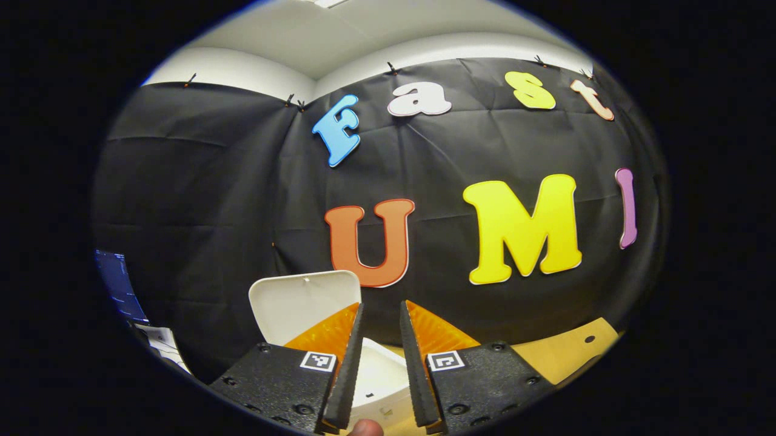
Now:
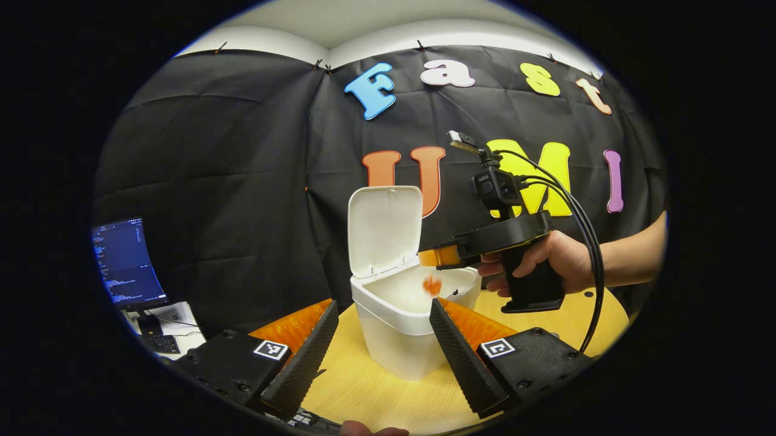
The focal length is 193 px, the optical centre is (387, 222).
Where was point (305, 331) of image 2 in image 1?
on the gripper
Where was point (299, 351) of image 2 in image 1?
on the gripper
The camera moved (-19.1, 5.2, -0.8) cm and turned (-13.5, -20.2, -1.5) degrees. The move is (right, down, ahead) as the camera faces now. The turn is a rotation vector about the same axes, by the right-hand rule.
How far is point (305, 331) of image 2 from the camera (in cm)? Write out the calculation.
Same point in image 1: it moves with the camera, so can't triangulate
Depth by eye ~ 9.0 cm
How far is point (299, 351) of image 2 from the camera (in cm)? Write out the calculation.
Same point in image 1: it moves with the camera, so can't triangulate
Depth by eye ~ 6.8 cm
